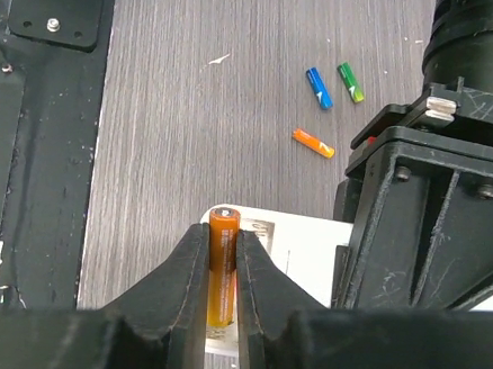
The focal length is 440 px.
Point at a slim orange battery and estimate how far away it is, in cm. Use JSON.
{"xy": [224, 269], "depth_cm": 14.0}
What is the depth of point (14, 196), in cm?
33.4
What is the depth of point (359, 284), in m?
0.145
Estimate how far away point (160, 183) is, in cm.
37.2
